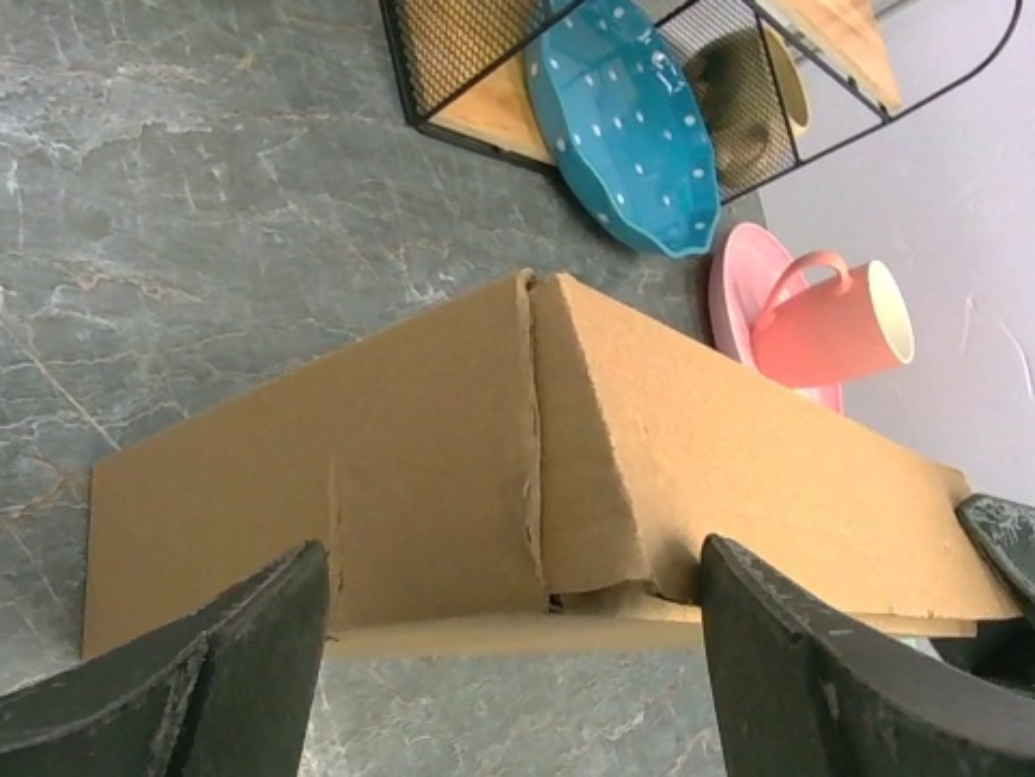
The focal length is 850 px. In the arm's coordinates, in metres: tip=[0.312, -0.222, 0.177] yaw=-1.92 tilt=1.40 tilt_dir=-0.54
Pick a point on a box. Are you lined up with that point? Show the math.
Box: at (515, 465)
Spot straight below the gripper: (510, 562)
Offset right in the picture ~ -0.007 m
Offset up in the picture ~ 0.013 m
Picture right, in the arm's axes = (cos(yaw), sin(yaw)) = (cos(-1.92), sin(-1.92)) = (-0.342, -0.940)
Picture up, in the arm's axes = (-sin(yaw), cos(yaw)) = (0.940, -0.342)
Move = offset right * picture right + offset up * picture up = -0.007 * (-0.342, -0.940) + 0.013 * (0.940, -0.342) = (0.015, 0.002) m
Goal = tip + move = (0.312, -0.222) + (0.015, 0.002) = (0.327, -0.220) m
Distance to move = sqrt(0.015**2 + 0.002**2) = 0.015 m
Lined up (within 0.02 m)? 0.015 < 0.02, so yes
